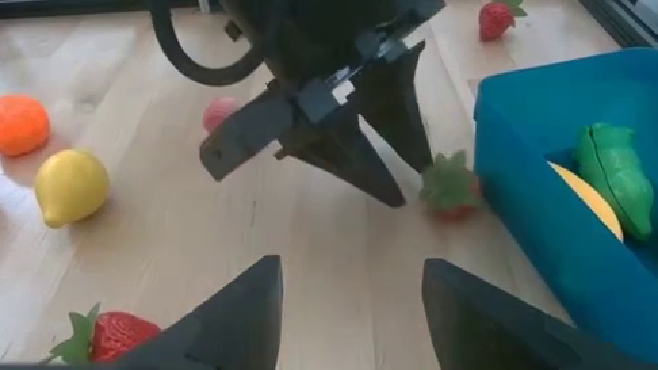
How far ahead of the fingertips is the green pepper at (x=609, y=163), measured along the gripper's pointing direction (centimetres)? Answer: Approximately 15.9cm.
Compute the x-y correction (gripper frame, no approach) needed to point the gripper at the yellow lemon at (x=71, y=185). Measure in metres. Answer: It's 0.163m left and 0.025m down.
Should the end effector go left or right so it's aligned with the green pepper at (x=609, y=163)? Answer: Right, I think.
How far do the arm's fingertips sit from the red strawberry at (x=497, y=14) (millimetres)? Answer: Close to 403mm.
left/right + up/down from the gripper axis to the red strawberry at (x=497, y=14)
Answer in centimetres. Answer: Move the gripper 16.6cm right and 8.7cm up.
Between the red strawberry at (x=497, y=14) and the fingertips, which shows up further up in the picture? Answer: In the picture, the red strawberry at (x=497, y=14) appears further up.
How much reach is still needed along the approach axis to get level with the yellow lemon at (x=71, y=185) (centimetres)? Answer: 17.2cm or so.
